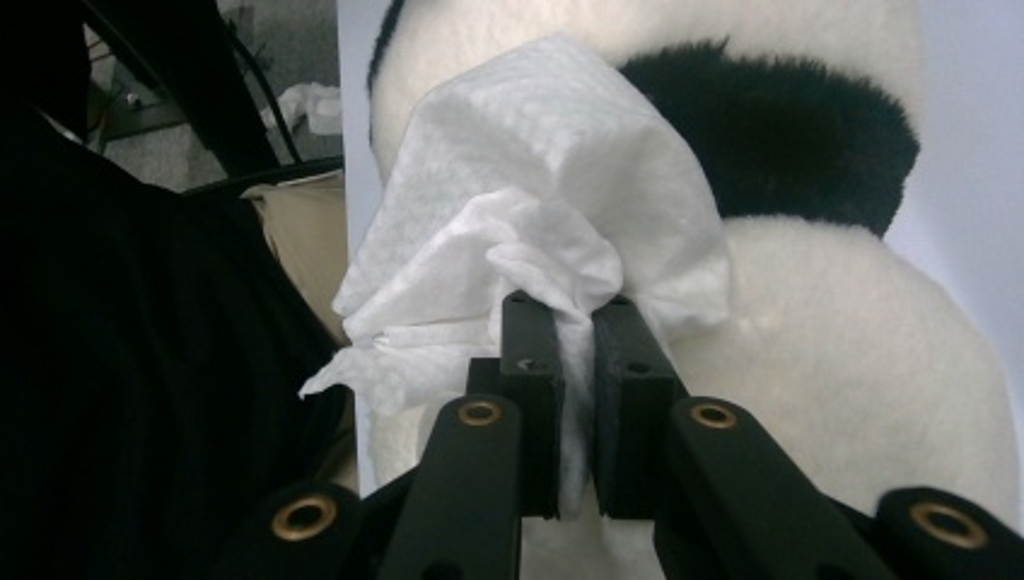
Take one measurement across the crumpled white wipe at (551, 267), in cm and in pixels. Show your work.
True size ~ 6.8 cm
Opposite edges: (385, 194), (683, 326)
Size in the image = sqrt((683 - 385)**2 + (326 - 194)**2) = 326 px
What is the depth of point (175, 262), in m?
0.310
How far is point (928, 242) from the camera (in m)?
0.199
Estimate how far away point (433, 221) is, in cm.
10.8
